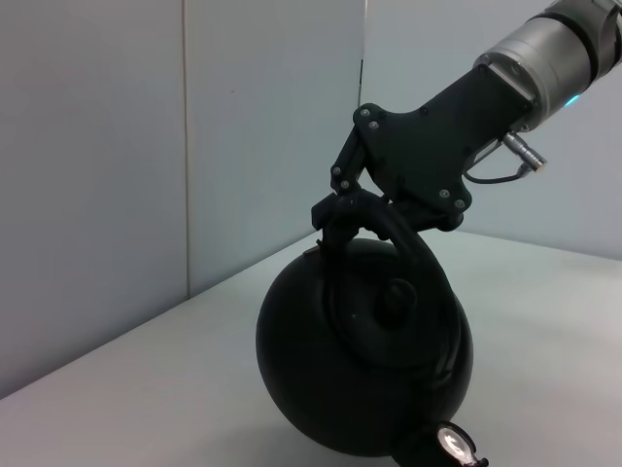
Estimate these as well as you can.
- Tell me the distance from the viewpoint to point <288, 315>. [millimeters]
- Roughly 326 millimeters
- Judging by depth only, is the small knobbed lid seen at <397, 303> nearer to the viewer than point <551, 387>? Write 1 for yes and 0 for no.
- 1
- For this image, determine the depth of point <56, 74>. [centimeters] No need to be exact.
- Roughly 44 centimeters
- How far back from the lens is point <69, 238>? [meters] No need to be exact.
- Roughly 0.48 meters
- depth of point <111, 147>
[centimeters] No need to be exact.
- Roughly 50 centimeters
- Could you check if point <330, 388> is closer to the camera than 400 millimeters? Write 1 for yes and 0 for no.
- 1
